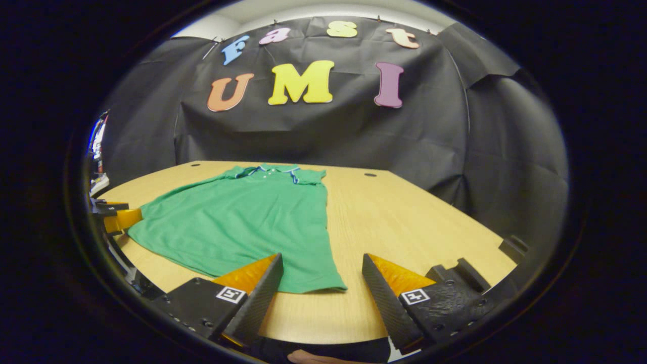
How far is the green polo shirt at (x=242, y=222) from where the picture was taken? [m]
0.245 m
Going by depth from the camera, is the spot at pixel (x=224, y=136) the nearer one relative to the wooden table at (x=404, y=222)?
no
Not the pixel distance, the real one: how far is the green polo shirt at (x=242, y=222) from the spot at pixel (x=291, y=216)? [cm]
9.0 cm
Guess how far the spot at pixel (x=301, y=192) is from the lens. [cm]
39.9 cm
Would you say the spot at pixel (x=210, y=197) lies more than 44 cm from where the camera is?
no
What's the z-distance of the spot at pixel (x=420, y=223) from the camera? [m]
0.279 m
